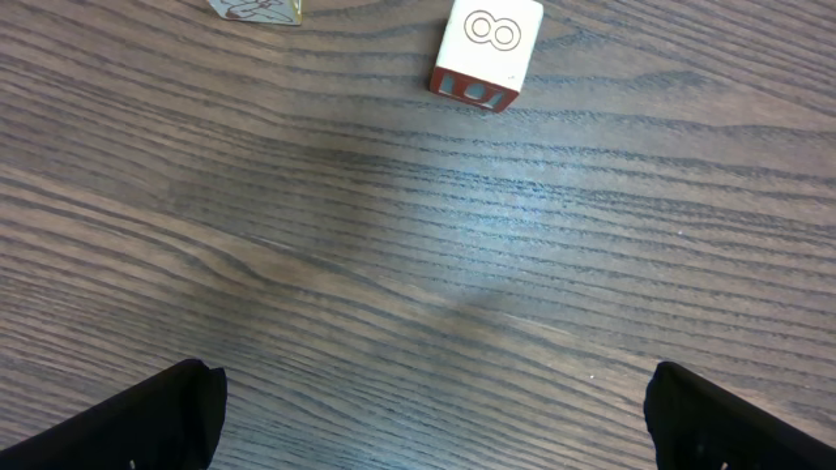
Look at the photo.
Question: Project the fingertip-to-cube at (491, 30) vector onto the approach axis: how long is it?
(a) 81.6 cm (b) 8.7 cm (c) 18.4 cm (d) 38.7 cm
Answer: (b) 8.7 cm

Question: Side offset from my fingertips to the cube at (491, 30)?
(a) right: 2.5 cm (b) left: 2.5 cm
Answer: (a) right: 2.5 cm

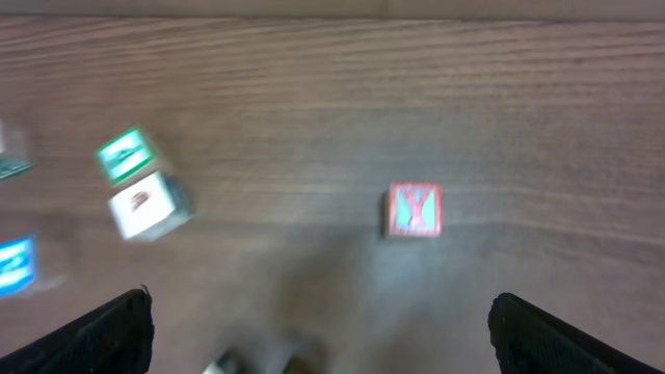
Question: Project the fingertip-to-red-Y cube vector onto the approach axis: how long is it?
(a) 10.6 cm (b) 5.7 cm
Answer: (a) 10.6 cm

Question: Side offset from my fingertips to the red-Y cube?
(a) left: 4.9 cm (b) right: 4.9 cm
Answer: (b) right: 4.9 cm

